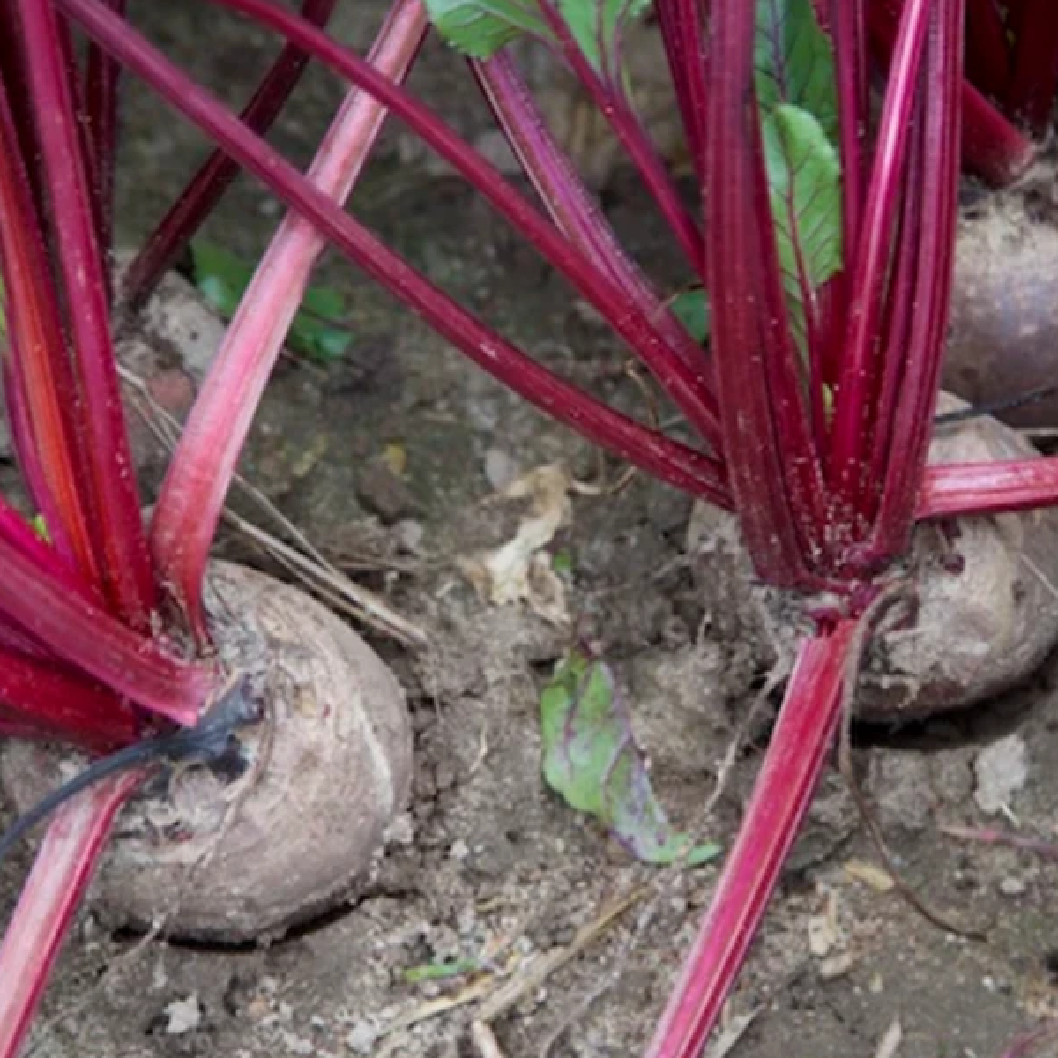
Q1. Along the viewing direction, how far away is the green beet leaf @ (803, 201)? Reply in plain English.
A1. The scene depth at the green beet leaf @ (803, 201) is 51.9 cm.

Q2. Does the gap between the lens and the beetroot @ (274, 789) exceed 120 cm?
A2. No.

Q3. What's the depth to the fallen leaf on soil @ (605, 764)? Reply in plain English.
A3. The fallen leaf on soil @ (605, 764) sits 57.3 cm from the camera.

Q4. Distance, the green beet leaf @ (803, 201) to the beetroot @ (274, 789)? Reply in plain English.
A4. A straight line from the green beet leaf @ (803, 201) to the beetroot @ (274, 789) would be 15.1 cm long.

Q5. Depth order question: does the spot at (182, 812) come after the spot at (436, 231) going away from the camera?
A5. No.

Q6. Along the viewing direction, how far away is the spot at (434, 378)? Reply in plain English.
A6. Along the camera's viewing axis, the spot at (434, 378) is 63.3 cm out.

